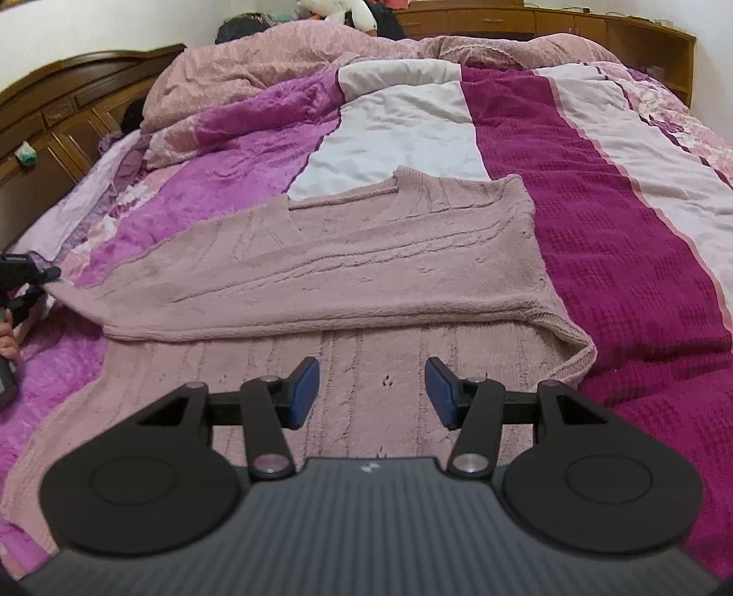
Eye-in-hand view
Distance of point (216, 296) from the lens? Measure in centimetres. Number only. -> 31
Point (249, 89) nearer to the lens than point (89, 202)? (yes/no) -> no
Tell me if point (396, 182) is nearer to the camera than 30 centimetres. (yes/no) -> no
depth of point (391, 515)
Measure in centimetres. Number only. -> 4
